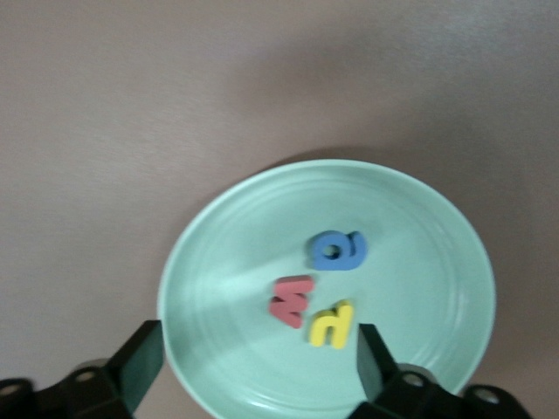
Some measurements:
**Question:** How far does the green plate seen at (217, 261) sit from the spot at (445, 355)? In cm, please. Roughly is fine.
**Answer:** 16 centimeters

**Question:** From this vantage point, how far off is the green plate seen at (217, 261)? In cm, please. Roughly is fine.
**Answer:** 21 centimeters

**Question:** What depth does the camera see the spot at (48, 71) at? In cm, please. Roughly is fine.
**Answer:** 19 centimeters

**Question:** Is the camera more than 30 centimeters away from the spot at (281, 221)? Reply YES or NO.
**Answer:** NO

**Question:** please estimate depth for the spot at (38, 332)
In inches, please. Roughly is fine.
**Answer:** 9 inches

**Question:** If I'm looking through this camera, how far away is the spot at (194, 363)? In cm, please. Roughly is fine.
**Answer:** 22 centimeters

